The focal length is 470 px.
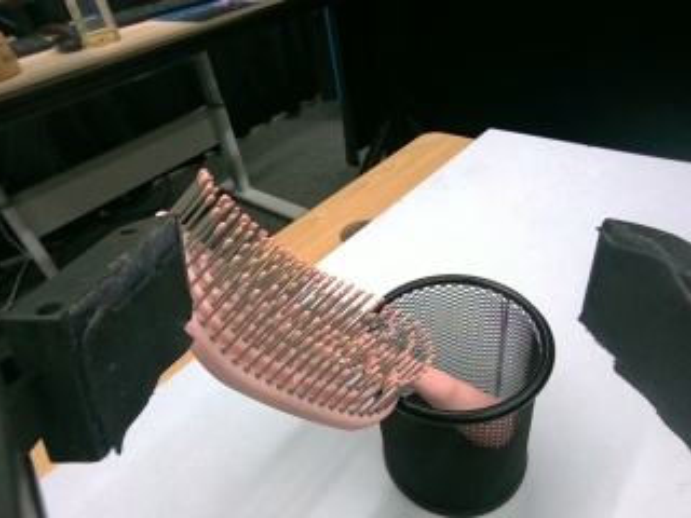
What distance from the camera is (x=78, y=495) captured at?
29.3 centimetres

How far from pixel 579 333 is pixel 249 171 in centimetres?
188.9

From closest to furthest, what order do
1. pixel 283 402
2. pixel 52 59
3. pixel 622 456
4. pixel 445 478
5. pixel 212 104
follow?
pixel 283 402 → pixel 445 478 → pixel 622 456 → pixel 52 59 → pixel 212 104

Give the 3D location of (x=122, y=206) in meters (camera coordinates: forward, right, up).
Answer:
(1.908, -0.902, 0.214)

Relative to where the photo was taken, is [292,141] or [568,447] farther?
[292,141]

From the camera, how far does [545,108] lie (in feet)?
4.04

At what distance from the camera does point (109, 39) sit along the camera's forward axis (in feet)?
3.60

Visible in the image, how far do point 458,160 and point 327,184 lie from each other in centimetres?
134.3

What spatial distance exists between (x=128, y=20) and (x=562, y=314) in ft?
4.55

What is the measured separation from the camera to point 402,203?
0.50 meters

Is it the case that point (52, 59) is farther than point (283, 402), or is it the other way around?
point (52, 59)

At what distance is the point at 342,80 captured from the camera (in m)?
1.46

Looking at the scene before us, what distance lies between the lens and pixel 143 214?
187.0 cm

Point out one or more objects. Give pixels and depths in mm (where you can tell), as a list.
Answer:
- white table [651, 184]: 460 mm
- pink hairbrush [296, 324]: 161 mm
- black mesh cup [469, 430]

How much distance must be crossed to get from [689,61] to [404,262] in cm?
94.8

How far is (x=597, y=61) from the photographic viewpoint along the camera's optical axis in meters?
1.08

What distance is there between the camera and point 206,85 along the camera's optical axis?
5.361 feet

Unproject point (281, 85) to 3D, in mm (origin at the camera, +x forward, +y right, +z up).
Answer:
(2390, -322, 885)
